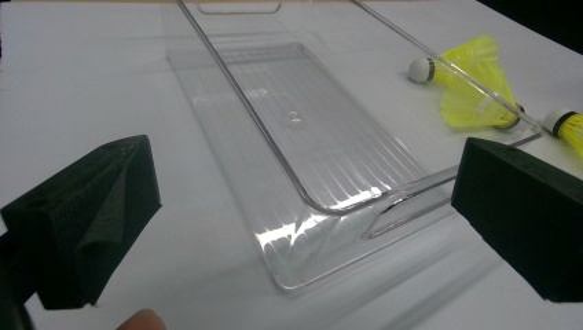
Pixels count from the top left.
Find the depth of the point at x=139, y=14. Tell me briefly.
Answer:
I'd say 0.334 metres.
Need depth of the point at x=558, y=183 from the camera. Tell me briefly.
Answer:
About 0.064 metres.
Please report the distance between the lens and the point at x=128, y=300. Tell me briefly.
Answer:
0.138 metres.
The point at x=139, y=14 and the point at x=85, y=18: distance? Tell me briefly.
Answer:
About 0.053 metres, straight-line.
